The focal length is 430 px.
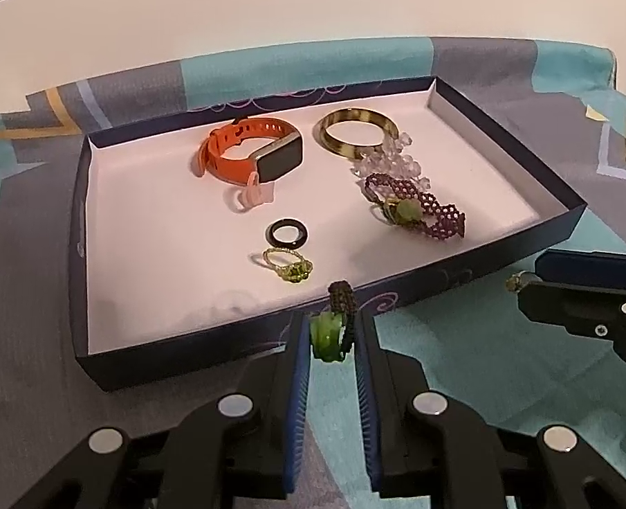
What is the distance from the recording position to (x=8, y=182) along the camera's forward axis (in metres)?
0.28

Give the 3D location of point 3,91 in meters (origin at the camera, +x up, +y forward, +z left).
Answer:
(0.135, 0.283, 0.277)

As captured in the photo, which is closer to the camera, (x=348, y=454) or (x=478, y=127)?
(x=348, y=454)

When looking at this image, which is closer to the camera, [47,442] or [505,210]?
[47,442]

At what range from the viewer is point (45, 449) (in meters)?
0.15

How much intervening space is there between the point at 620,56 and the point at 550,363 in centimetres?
64.6

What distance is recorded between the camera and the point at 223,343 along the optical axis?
0.18 metres

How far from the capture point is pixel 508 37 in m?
0.43

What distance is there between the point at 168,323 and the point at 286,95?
195 millimetres

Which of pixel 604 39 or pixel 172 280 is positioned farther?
pixel 604 39

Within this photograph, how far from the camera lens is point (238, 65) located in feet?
1.12

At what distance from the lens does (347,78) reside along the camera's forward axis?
1.255 feet

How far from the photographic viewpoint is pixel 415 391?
0.285ft

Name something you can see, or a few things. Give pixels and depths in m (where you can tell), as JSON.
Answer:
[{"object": "black ring", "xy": [286, 235]}, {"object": "tray", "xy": [505, 154], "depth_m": 0.293}, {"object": "green-stone ring", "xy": [327, 336]}]

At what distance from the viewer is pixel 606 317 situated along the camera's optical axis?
12.6 cm

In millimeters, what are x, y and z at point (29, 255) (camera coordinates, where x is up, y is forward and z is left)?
(-5, 228, 180)

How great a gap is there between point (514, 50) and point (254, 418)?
51.7 cm

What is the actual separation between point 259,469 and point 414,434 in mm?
29
